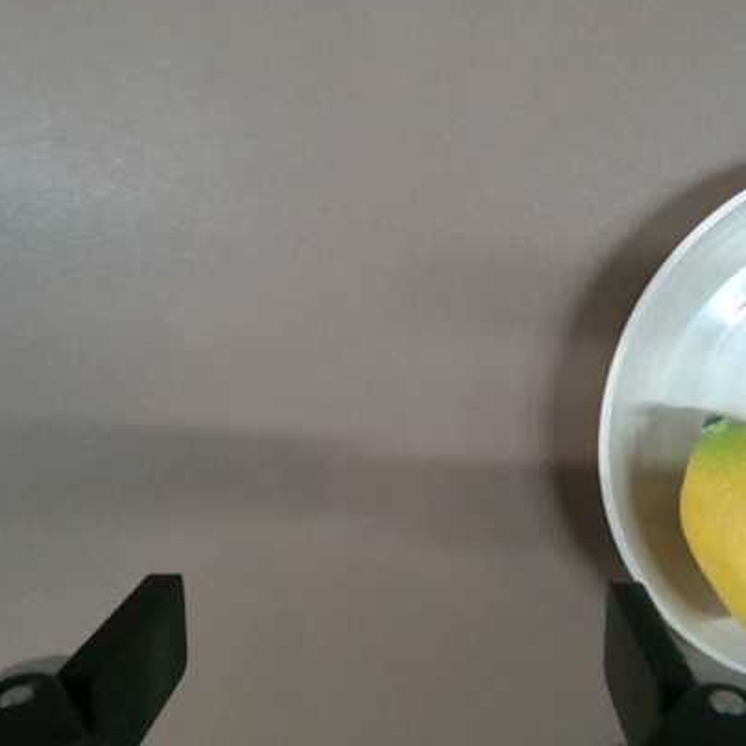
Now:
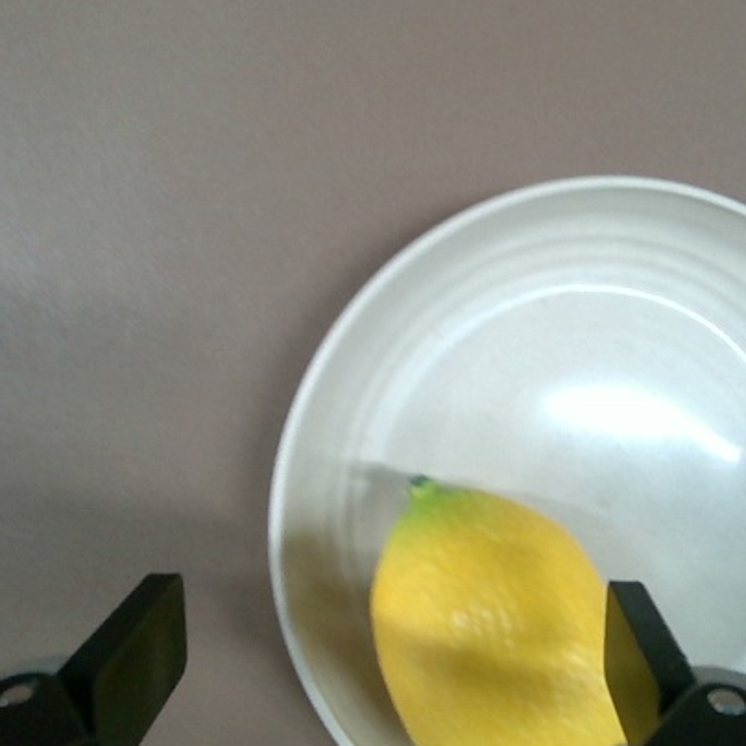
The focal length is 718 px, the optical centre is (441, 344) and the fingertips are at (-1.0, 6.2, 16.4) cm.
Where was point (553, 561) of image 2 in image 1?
out of view
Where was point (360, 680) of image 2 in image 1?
[647, 541]
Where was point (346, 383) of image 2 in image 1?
[637, 345]
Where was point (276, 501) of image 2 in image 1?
[602, 443]
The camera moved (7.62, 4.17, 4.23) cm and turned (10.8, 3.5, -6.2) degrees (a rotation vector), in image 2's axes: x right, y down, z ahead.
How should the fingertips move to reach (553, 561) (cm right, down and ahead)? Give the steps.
In image 1: out of view, so can't triangulate
Depth ≈ 17.3 cm
Right of the camera = (x − centre x) × depth / focal length = (553 − 441) × 17.3 / 718 = 2.7 cm
Down from the camera = (y − centre y) × depth / focal length = (561 − 344) × 17.3 / 718 = 5.2 cm
From the fingertips = (right, down, depth) − fingertips = (2.7, 5.2, 17.3) − (-1.0, 6.2, 16.4) = (3.7, -1.0, 0.9) cm
Would the fingertips close on that exact spot? maybe
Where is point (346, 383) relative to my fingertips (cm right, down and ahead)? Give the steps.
In image 1: (637, 345)
Lens distortion: small
With the camera's turn undone = (637, 345) rotated by (-10.8, -3.5, 6.2) degrees = (585, 500)
Disparity in x = 585 − 346 = 239 px
Pixels from centre = 585 − 441 = 144 px
Depth = (focal length × move right − pixels from centre × move ahead) / disparity = (718 × 7.62 − 144 × 4.23) / 239 = (5471.16 − 609.12) / 239 = 4862.04 / 239 = 20.3 cm
Right of the camera = (x − centre x) × depth / focal length = (346 − 441) × 20.3 / 718 = -2.7 cm
Down from the camera = (y − centre y) × depth / focal length = (383 − 344) × 20.3 / 718 = 1.1 cm
From the fingertips = (right, down, depth) − fingertips = (-2.7, 1.1, 20.3) − (-1.0, 6.2, 16.4) = (-1.7, -5.1, 3.9) cm
Would the fingertips close on that exact spot? no
